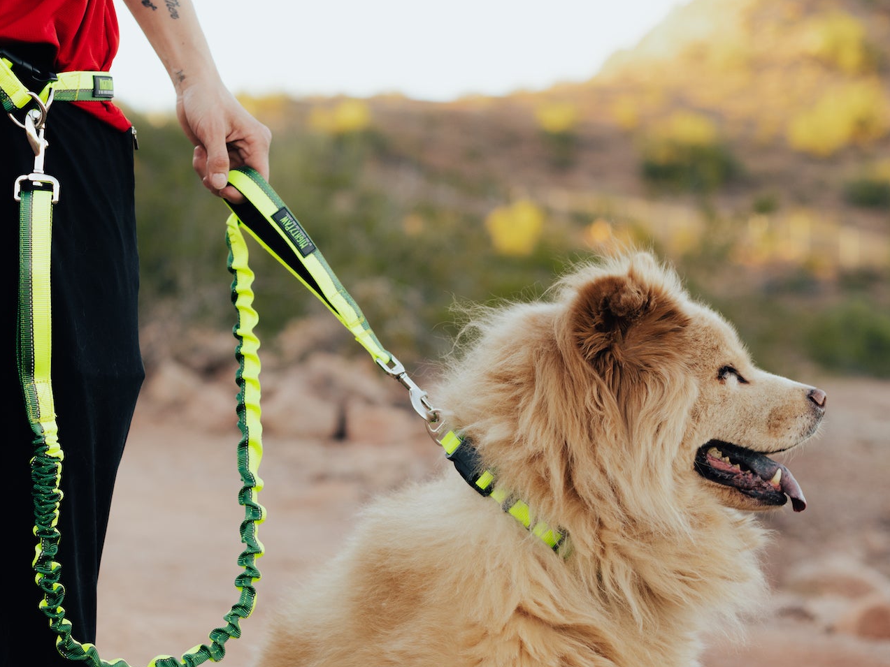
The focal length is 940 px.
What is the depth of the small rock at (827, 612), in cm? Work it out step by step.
Edges: (802, 605), (853, 605)
Physical size ≈ 36.0 cm
Size in the image = 853 − 802 = 51 px
Depth = focal length × physical size / size in the image = 940 × 36.0 / 51 = 663.5 cm
